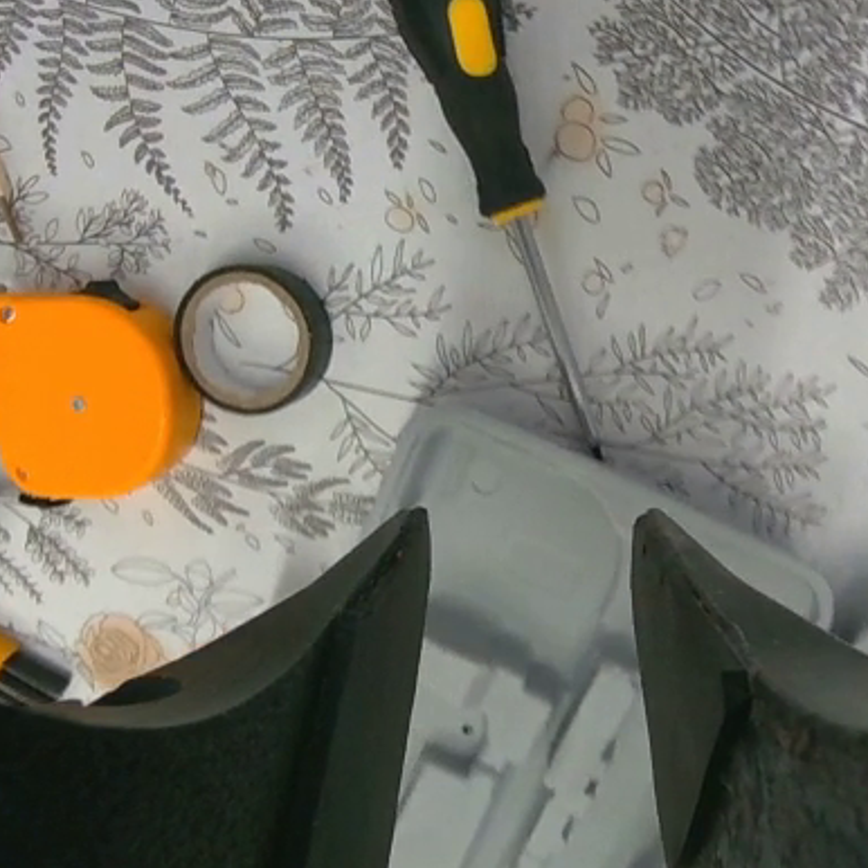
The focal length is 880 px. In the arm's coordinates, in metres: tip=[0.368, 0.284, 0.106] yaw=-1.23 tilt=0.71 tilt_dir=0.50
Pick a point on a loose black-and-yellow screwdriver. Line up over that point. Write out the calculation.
Loose black-and-yellow screwdriver: at (457, 39)
Spot straight below the gripper: (580, 428)
Gap right in the image: about -0.028 m
Gap up in the image: about 0.097 m
Image right, in the arm's axes = (cos(yaw), sin(yaw)) = (cos(-1.23), sin(-1.23)) = (0.334, -0.942)
Image up, in the arm's axes = (-sin(yaw), cos(yaw)) = (0.942, 0.334)
Move = gap right * image right + gap up * image up = -0.028 * (0.334, -0.942) + 0.097 * (0.942, 0.334) = (0.082, 0.059) m
Goal = tip + move = (0.368, 0.284) + (0.082, 0.059) = (0.450, 0.343) m
Distance to move = sqrt(0.082^2 + 0.059^2) = 0.101 m
Already lined up (within 0.02 m)? 0.101 >= 0.02, so no
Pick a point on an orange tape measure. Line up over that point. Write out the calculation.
Orange tape measure: at (79, 392)
Spot straight below the gripper: (580, 428)
Gap right in the image: about -0.136 m
Gap up in the image: about 0.010 m
Image right, in the arm's axes = (cos(yaw), sin(yaw)) = (cos(-1.23), sin(-1.23)) = (0.334, -0.942)
Image up, in the arm's axes = (-sin(yaw), cos(yaw)) = (0.942, 0.334)
Move = gap right * image right + gap up * image up = -0.136 * (0.334, -0.942) + 0.010 * (0.942, 0.334) = (-0.036, 0.131) m
Goal = tip + move = (0.368, 0.284) + (-0.036, 0.131) = (0.332, 0.415) m
Distance to move = sqrt((-0.036)^2 + 0.131^2) = 0.136 m
Already lined up (within 0.02 m)? 0.136 >= 0.02, so no
